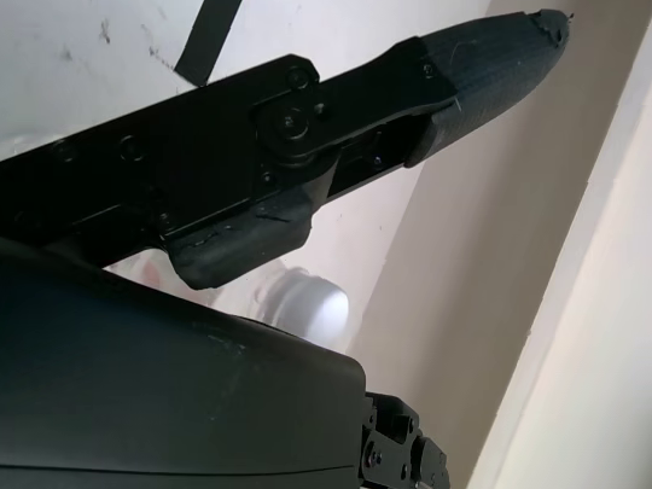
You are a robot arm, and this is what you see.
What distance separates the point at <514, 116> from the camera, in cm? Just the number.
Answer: 85.0
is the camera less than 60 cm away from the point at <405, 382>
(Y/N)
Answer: N
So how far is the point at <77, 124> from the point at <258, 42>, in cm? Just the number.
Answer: 14.4
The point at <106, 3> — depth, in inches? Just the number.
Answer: 9.4
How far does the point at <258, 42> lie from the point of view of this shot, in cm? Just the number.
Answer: 33.5
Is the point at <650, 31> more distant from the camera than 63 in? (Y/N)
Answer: N
